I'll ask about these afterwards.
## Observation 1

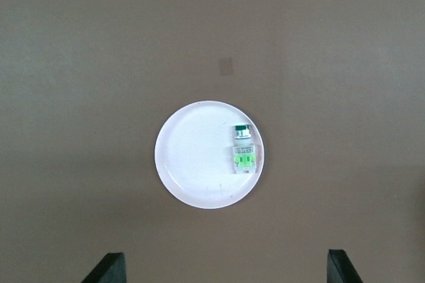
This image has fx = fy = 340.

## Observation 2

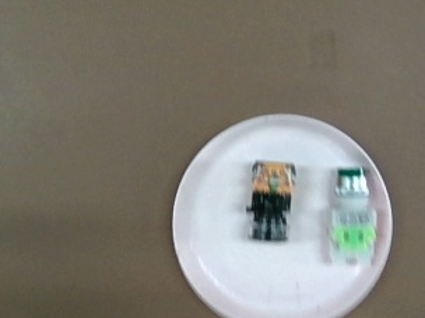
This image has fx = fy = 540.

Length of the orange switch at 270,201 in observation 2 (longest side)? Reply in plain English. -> 2.6 inches.
